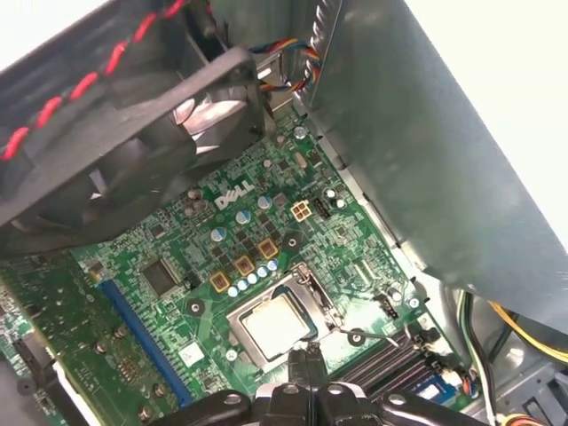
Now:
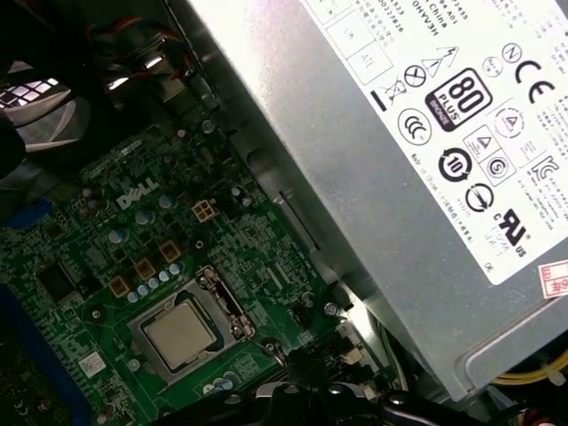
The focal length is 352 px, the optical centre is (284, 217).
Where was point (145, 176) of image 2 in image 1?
[242, 178]
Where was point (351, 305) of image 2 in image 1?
[428, 299]
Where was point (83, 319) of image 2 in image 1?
[183, 312]
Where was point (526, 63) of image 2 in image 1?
out of view
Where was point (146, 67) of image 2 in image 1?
[260, 78]
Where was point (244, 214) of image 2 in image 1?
[334, 214]
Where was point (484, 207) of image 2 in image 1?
out of view
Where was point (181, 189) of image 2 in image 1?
[276, 191]
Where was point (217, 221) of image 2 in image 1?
[309, 220]
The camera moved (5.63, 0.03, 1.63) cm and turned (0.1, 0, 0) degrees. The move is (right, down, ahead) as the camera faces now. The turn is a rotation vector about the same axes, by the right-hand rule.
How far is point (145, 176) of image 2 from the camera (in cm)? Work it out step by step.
In image 1: (242, 178)
Lens distortion: small
Without the rotation = (242, 178) rotated by (-0.1, 0, 0) degrees = (242, 179)
Disparity in x = 242 − 145 = 97 px
Pixels from centre = 242 − 284 = -42 px
Depth = (focal length × move right − pixels from centre × move ahead) / disparity = (352 × 5.63 − (-42) × 1.63) / 97 = (1981.76 − (-68.46)) / 97 = 2050.22 / 97 = 21.1 cm
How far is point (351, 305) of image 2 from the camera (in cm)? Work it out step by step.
In image 1: (428, 299)
Lens distortion: small
Without the rotation = (428, 299) rotated by (-0.1, 0, 0) degrees = (428, 300)
Disparity in x = 428 − 351 = 77 px
Pixels from centre = 428 − 284 = 144 px
Depth = (focal length × move right − pixels from centre × move ahead) / disparity = (352 × 5.63 − 144 × 1.63) / 77 = (1981.76 − 234.72) / 77 = 1747.04 / 77 = 22.7 cm
